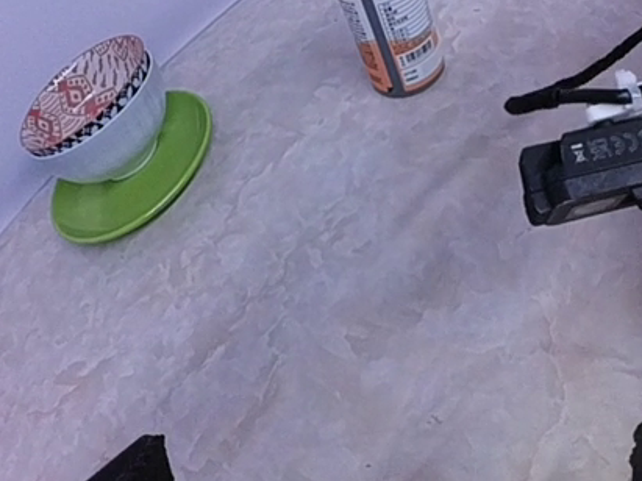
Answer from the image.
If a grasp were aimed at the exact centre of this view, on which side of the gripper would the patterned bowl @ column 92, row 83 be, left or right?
left

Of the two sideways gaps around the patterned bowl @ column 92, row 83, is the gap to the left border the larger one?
no

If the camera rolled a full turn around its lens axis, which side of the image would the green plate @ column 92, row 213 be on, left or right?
left

